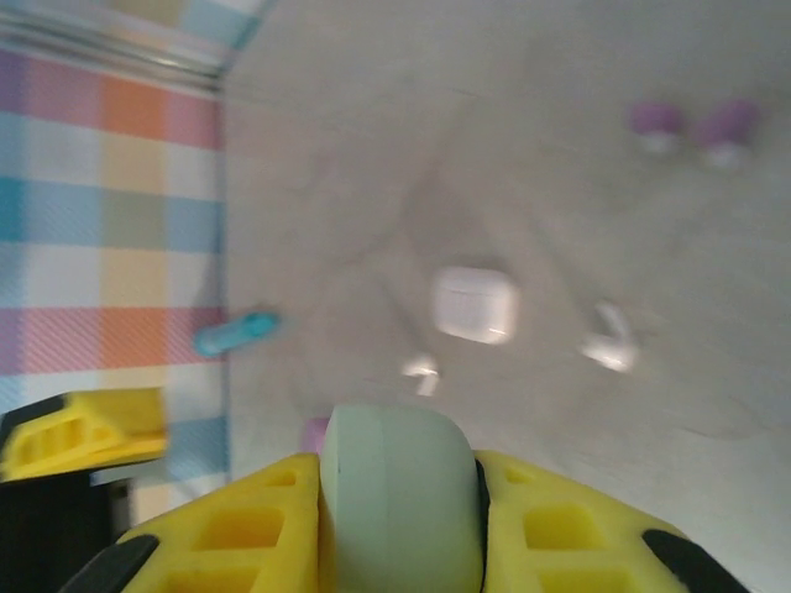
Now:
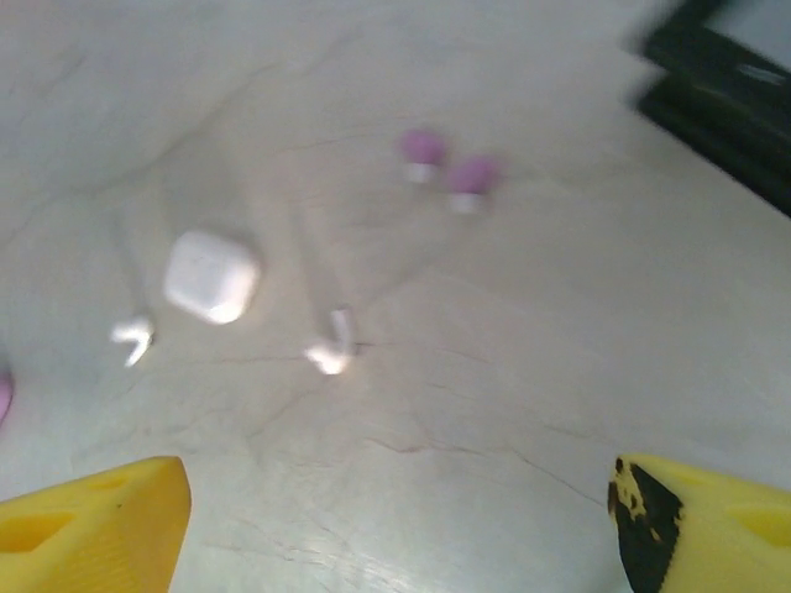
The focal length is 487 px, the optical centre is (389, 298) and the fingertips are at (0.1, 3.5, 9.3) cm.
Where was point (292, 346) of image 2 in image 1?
[567, 351]
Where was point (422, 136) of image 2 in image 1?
[650, 105]
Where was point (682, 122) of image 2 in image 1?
out of view
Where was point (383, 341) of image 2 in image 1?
[667, 326]
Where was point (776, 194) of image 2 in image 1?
out of view
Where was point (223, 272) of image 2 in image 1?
[482, 299]
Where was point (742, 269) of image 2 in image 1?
out of view
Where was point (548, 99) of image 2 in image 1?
out of view
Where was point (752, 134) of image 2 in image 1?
out of view
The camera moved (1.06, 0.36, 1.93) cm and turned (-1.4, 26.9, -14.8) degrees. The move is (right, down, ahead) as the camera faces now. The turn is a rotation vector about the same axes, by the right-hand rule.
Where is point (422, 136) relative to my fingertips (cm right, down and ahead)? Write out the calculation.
In image 1: (650, 105)
Lens distortion: small
Corrected for the turn = (650, 105) rotated by (1.4, -26.9, 14.8) degrees = (438, 155)
Shift in y = 155 − 136 = 19 px
Pixels from centre = 155 − 298 = -143 px
Depth = (focal length × move down − pixels from centre × move ahead) / shift = (487 × 0.36 − (-143) × 1.93) / 19 = (175.32 − (-275.99)) / 19 = 451.31 / 19 = 23.8 cm
Right of the camera = (x − centre x) × depth / focal length = (422 − 389) × 23.8 / 487 = 1.6 cm
Down from the camera = (y − centre y) × depth / focal length = (136 − 298) × 23.8 / 487 = -7.9 cm
From the fingertips = (right, down, depth) − fingertips = (1.6, -7.9, 23.8) − (0.1, 3.5, 9.3) = (1.5, -11.4, 14.5) cm
Would the fingertips close on that exact spot? no
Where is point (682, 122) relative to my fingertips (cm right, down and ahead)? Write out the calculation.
In image 1: out of view, so can't triangulate
Depth ≈ 18.5 cm
Right of the camera ≈ 11.3 cm
Down from the camera ≈ -6.7 cm
From the fingertips = (right, down, depth) − fingertips = (11.3, -6.7, 18.5) − (0.1, 3.5, 9.3) = (11.2, -10.2, 9.2) cm
Would the fingertips close on that exact spot? no
